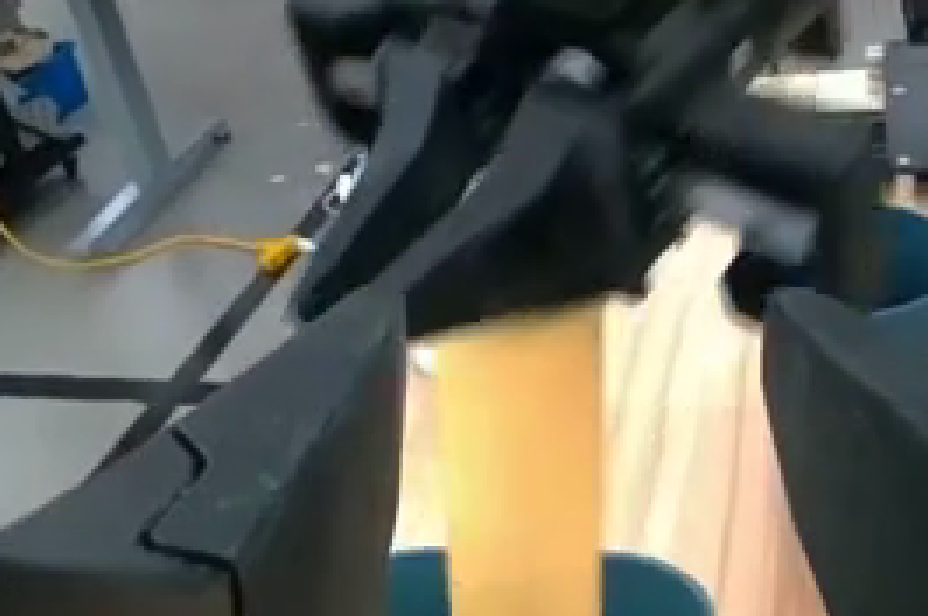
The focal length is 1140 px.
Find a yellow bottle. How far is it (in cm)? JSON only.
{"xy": [523, 365], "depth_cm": 30.5}
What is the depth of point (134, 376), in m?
2.26
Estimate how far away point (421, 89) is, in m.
0.29
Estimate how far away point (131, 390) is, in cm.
220.4
